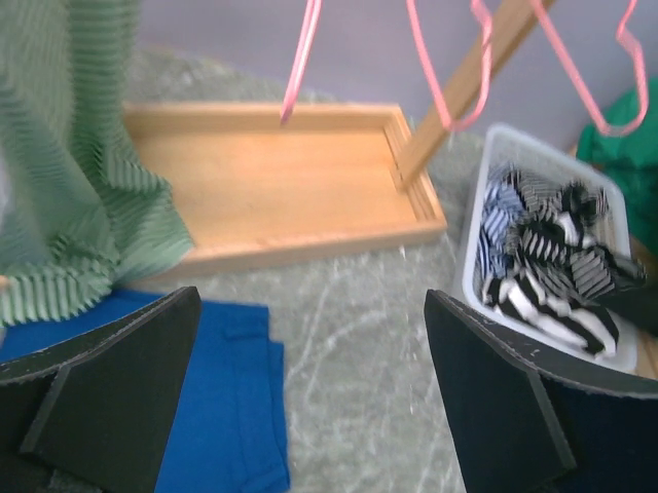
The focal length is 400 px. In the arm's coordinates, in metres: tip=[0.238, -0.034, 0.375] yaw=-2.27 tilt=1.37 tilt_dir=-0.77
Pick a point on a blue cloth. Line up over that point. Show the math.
Blue cloth: at (227, 446)
Going straight down, the gripper lands at: (227, 400)
Error right in the picture ≈ 0.005 m
Error up in the picture ≈ -0.046 m
Picture right, in the arm's axes = (cos(yaw), sin(yaw)) = (cos(-2.27), sin(-2.27)) = (-0.644, -0.765)
Picture up, in the arm's axes = (-sin(yaw), cos(yaw)) = (0.765, -0.644)
Move = error right × picture right + error up × picture up = 0.005 × (-0.644, -0.765) + (-0.046) × (0.765, -0.644) = (-0.038, 0.026) m
Goal = tip + move = (0.238, -0.034) + (-0.038, 0.026) = (0.200, -0.008) m
Length of the move = √((-0.038)² + 0.026²) = 0.046 m
Lined up already (within 0.02 m)? 0.046 ≥ 0.02, so no
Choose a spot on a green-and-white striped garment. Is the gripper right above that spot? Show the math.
Green-and-white striped garment: at (93, 223)
Going straight down, the gripper lands at: (227, 400)
Error right in the picture ≈ -0.168 m
Error up in the picture ≈ 0.166 m
Picture right, in the arm's axes = (cos(yaw), sin(yaw)) = (cos(-2.27), sin(-2.27)) = (-0.644, -0.765)
Picture up, in the arm's axes = (-sin(yaw), cos(yaw)) = (0.765, -0.644)
Move = error right × picture right + error up × picture up = -0.168 × (-0.644, -0.765) + 0.166 × (0.765, -0.644) = (0.235, 0.022) m
Goal = tip + move = (0.238, -0.034) + (0.235, 0.022) = (0.473, -0.012) m
Length of the move = √(0.235² + 0.022²) = 0.236 m
Lined up (within 0.02 m)? 0.236 ≥ 0.02, so no
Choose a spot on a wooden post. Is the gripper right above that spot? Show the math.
Wooden post: at (515, 20)
Going straight down, the gripper lands at: (227, 400)
Error right in the picture ≈ 0.219 m
Error up in the picture ≈ 0.345 m
Picture right, in the arm's axes = (cos(yaw), sin(yaw)) = (cos(-2.27), sin(-2.27)) = (-0.644, -0.765)
Picture up, in the arm's axes = (-sin(yaw), cos(yaw)) = (0.765, -0.644)
Move = error right × picture right + error up × picture up = 0.219 × (-0.644, -0.765) + 0.345 × (0.765, -0.644) = (0.123, -0.390) m
Goal = tip + move = (0.238, -0.034) + (0.123, -0.390) = (0.361, -0.424) m
Length of the move = √(0.123² + (-0.390)²) = 0.409 m
Lined up (within 0.02 m)? 0.409 ≥ 0.02, so no
